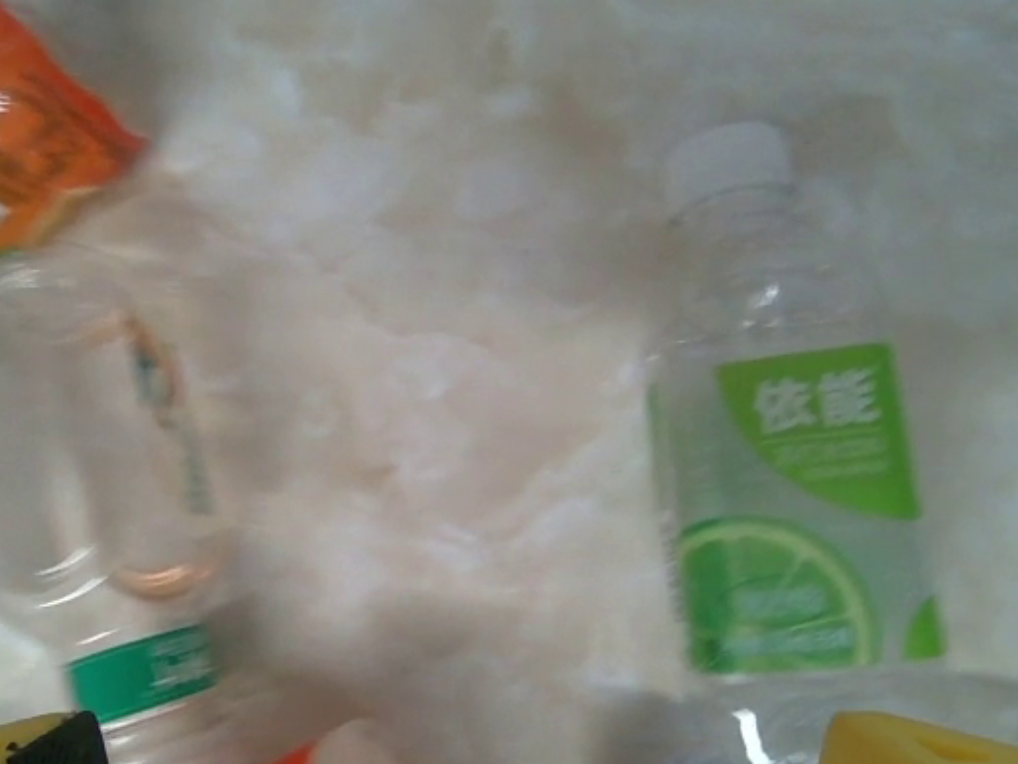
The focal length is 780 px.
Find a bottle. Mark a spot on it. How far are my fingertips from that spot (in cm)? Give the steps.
Where the fingertips would meet: at (462, 751), depth ≈ 9.3 cm
Bottle: at (782, 459), depth ≈ 17.5 cm
Ahead = object depth − fingertip depth = 17.5 − 9.3 = 8.2 cm
Right of the fingertips ≈ 7.3 cm
Down from the fingertips ≈ -3.5 cm
Straight-line distance = √(ahead² + right² + down²) = √(8.2² + 7.3² + (-3.5)²) = 11.5 cm
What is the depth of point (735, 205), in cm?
20.7
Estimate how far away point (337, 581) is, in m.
0.25
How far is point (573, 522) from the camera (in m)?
0.24
